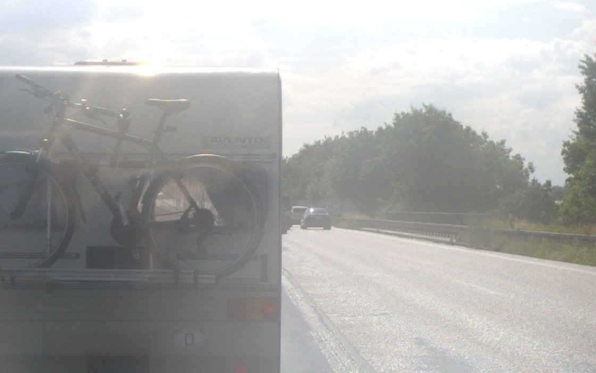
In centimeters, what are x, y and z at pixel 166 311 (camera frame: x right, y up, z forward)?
(-77, -72, 1061)

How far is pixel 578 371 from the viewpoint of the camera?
54.9 ft

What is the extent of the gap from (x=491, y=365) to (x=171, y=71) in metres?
7.47

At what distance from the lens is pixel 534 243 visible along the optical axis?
63745 millimetres

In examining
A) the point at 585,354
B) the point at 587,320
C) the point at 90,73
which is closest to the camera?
the point at 90,73

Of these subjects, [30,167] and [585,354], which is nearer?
[30,167]

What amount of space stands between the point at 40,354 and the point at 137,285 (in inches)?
32.3

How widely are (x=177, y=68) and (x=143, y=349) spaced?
172 centimetres

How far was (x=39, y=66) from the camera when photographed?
11065 mm

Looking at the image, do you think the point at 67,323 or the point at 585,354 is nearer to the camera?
the point at 67,323

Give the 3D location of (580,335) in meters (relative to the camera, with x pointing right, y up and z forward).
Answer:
(3.26, -1.71, 21.12)

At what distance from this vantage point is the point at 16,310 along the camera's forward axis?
10580 millimetres

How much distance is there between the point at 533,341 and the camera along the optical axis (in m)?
20.5

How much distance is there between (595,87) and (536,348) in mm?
49493

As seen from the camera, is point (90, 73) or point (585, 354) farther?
point (585, 354)

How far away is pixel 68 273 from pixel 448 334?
1119 centimetres

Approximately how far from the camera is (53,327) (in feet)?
34.8

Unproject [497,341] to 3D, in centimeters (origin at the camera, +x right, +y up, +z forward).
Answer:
(225, -173, 2056)

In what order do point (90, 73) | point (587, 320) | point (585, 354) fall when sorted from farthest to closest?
point (587, 320)
point (585, 354)
point (90, 73)

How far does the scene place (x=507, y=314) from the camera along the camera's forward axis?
85.8 feet

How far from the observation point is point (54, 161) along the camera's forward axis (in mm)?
10530

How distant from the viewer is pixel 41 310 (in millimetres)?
10601

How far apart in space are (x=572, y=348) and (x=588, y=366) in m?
2.17
